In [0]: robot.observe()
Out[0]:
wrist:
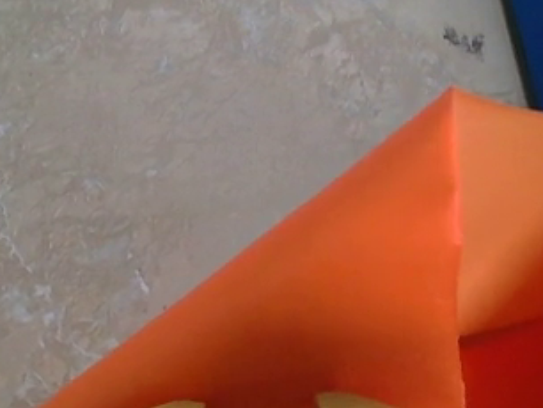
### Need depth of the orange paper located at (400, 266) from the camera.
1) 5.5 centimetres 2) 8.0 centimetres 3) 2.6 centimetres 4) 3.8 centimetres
2)

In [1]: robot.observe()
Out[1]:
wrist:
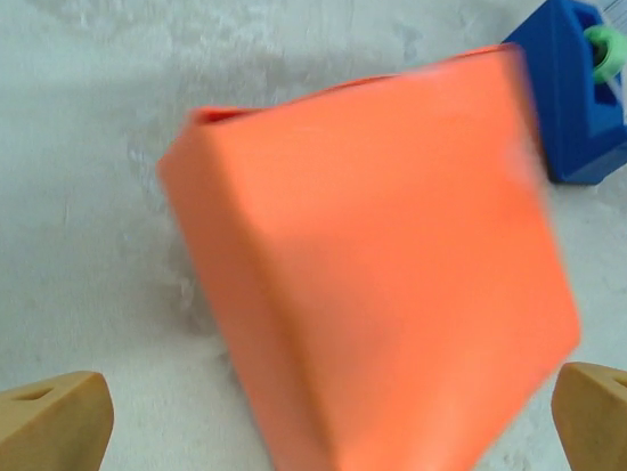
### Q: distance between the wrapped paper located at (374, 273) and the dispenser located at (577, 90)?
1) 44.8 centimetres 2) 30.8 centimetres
2)

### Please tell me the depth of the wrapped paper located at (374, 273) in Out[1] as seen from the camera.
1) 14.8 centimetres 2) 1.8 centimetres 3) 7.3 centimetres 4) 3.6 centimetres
1)

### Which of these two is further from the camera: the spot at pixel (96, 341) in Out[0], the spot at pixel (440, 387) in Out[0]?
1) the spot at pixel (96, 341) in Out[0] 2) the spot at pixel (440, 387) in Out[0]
1)

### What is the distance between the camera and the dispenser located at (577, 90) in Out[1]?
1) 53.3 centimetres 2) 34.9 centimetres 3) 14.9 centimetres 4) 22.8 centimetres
2)

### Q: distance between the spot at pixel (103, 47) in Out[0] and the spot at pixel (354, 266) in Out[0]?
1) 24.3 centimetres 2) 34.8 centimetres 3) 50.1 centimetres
1)

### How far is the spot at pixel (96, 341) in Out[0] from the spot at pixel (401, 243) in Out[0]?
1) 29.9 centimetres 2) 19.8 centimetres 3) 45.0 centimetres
2)

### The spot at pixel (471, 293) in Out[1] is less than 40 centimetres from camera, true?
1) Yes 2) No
1)

